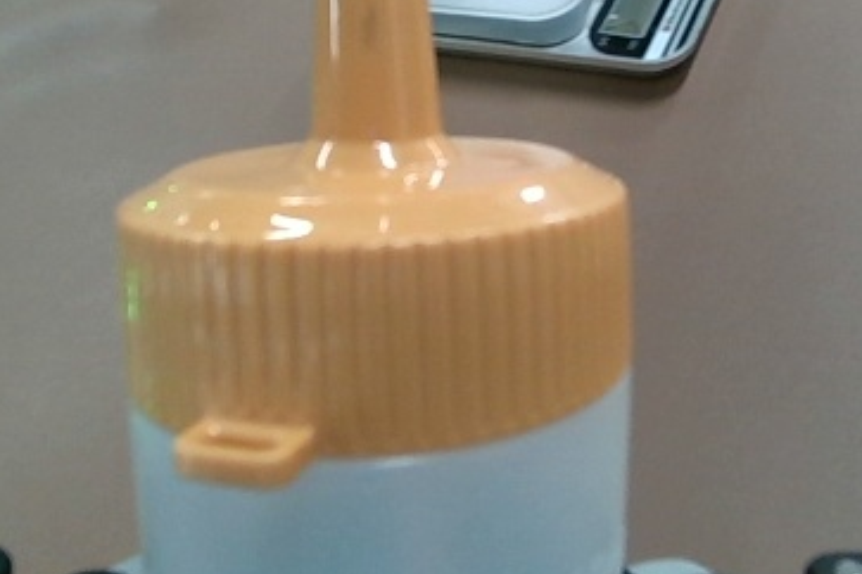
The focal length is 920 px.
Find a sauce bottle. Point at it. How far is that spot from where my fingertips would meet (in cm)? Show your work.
Where the fingertips would meet: at (434, 506), depth ~ 16.4 cm
Sauce bottle: at (374, 428), depth ~ 7.7 cm
Forward = object depth - fingertip depth = 7.7 - 16.4 = -8.7 cm
Right of the fingertips ~ 0.1 cm
Down from the fingertips ~ -3.8 cm
Straight-line distance = sqrt(forward**2 + right**2 + down**2) = sqrt((-8.7)**2 + 0.1**2 + (-3.8)**2) = 9.5 cm
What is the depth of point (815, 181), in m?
0.369
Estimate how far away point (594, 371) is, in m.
0.091
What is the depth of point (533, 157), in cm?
11.0
